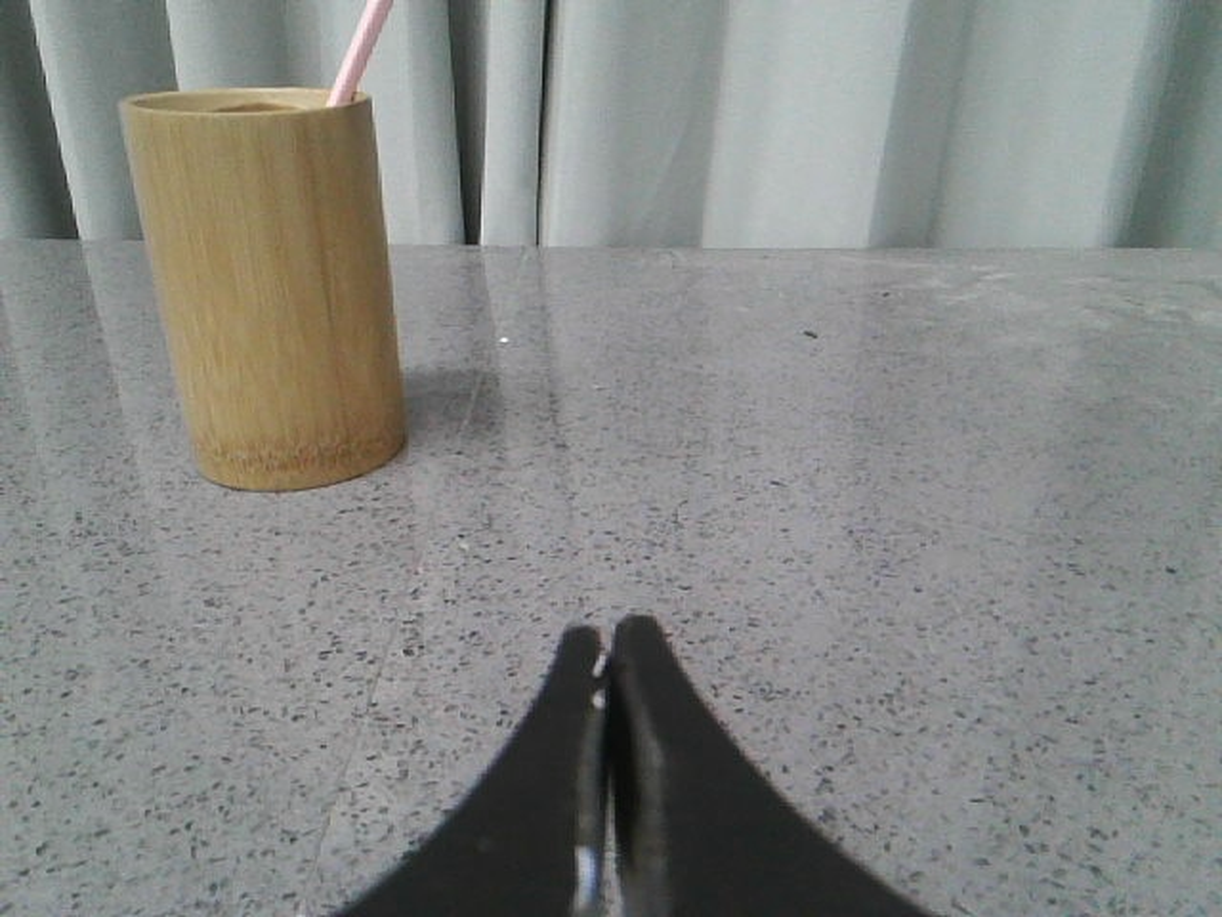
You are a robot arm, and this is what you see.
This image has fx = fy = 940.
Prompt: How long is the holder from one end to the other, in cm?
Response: 14.3 cm.

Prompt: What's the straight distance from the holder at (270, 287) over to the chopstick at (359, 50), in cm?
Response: 9.6 cm.

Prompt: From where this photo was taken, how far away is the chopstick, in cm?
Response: 33.4 cm.

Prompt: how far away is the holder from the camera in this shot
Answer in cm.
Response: 30.1 cm.

